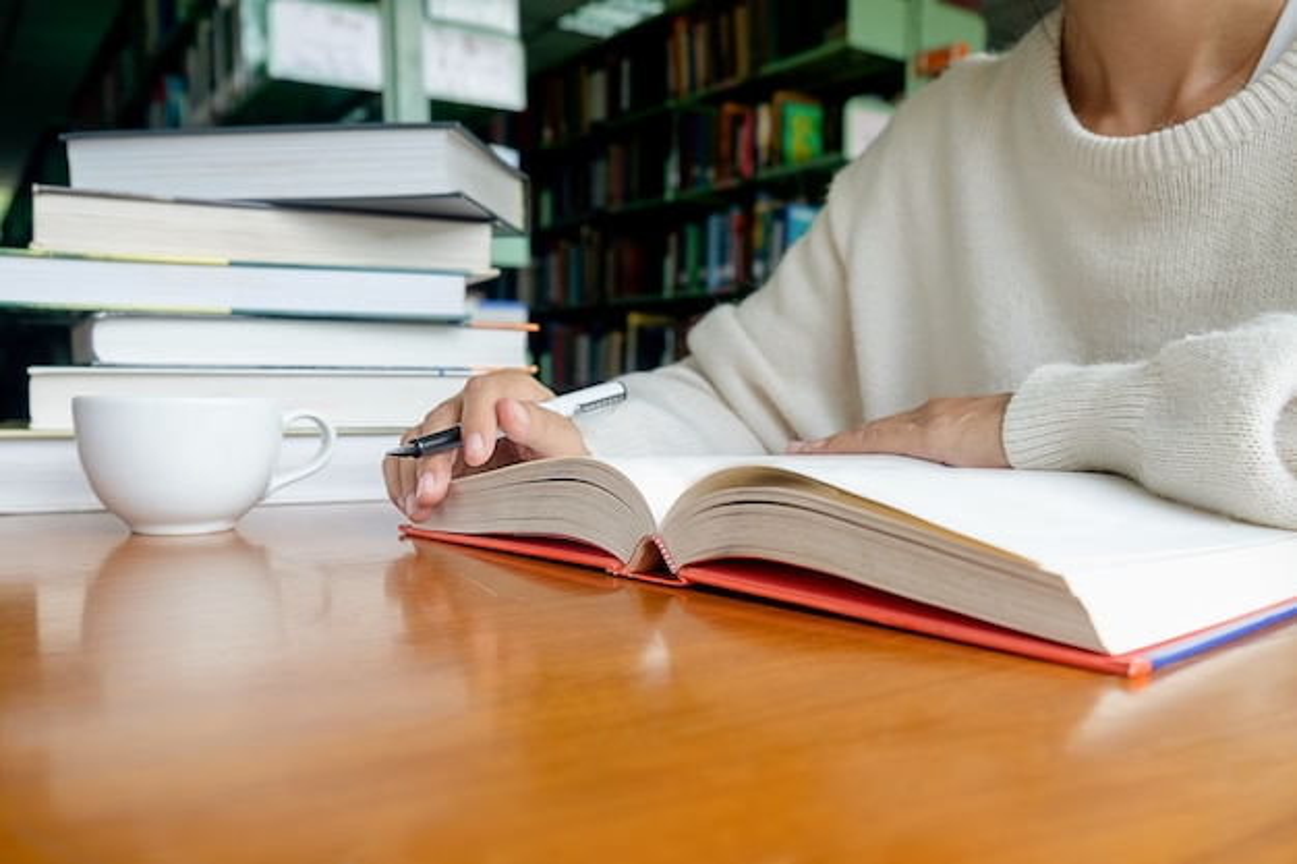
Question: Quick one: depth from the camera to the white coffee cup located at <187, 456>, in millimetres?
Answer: approx. 676 mm

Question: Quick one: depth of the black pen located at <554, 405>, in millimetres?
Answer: approx. 729 mm

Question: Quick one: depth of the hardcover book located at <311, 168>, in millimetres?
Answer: approx. 823 mm

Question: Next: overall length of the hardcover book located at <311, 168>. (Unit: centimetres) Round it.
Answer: approx. 24 cm

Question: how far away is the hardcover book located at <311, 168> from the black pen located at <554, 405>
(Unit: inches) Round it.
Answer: approx. 8 in

